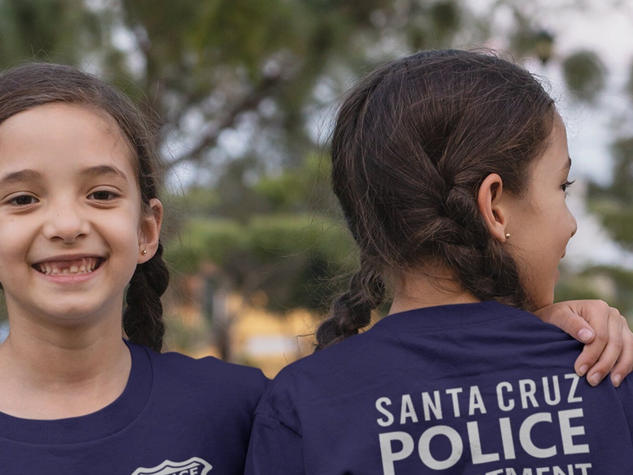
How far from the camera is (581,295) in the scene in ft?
64.3

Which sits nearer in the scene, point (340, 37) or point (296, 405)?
point (296, 405)

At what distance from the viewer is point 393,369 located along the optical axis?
1.37m

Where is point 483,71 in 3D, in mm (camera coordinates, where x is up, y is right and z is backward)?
(242, 243, -1511)

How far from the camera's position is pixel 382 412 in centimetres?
134

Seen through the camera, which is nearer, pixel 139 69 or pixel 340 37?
pixel 340 37

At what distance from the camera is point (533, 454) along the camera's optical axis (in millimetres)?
1330

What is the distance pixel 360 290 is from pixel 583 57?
9.70 m

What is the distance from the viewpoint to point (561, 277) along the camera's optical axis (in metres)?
19.1

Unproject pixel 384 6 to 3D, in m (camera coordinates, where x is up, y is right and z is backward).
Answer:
(1.56, 0.46, -7.00)

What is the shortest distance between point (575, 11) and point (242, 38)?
26.5 feet

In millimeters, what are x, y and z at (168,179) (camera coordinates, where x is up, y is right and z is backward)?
(122, -309, -2133)

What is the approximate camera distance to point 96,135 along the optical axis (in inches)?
62.5

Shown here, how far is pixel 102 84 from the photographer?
5.71ft

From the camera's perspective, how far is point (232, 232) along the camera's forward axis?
754 inches

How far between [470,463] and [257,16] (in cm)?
293

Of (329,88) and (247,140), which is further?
(247,140)

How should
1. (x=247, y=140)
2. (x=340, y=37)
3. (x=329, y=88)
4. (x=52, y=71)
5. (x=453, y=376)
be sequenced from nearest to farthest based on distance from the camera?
1. (x=453, y=376)
2. (x=52, y=71)
3. (x=340, y=37)
4. (x=329, y=88)
5. (x=247, y=140)

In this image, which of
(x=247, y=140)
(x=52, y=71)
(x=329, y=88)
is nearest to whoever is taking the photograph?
(x=52, y=71)

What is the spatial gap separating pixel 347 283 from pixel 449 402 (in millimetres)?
459

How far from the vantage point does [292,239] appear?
532 inches

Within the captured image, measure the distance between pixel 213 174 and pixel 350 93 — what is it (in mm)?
23300

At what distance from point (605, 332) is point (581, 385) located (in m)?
0.10
